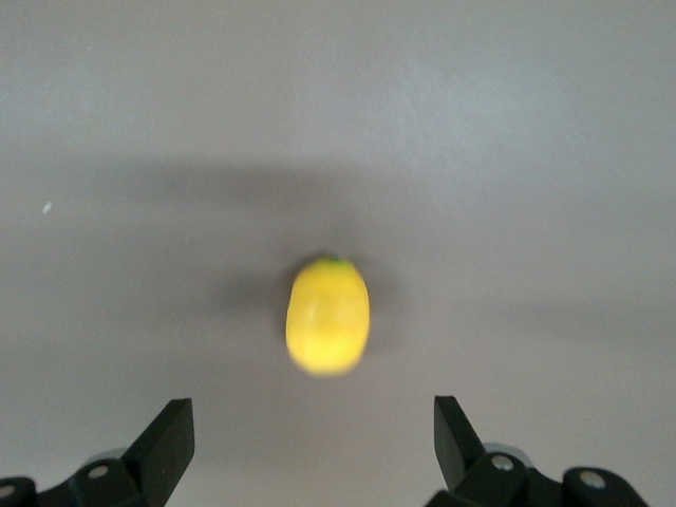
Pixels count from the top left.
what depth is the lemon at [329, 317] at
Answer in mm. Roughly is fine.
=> 277
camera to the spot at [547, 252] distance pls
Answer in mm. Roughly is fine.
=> 322
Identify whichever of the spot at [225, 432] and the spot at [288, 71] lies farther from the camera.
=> spot at [225, 432]
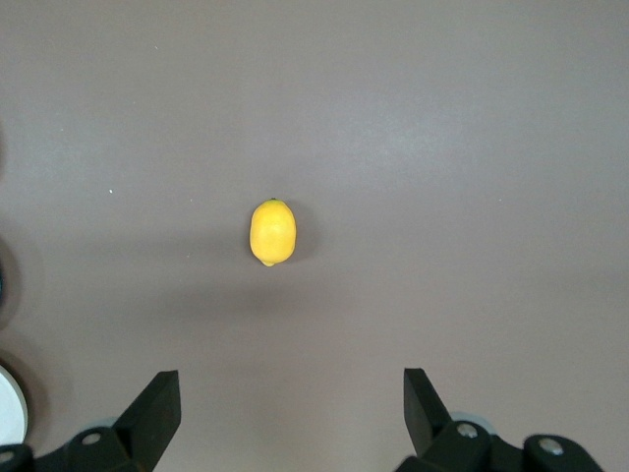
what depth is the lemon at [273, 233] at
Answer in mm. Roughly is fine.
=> 487
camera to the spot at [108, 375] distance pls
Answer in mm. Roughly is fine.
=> 590
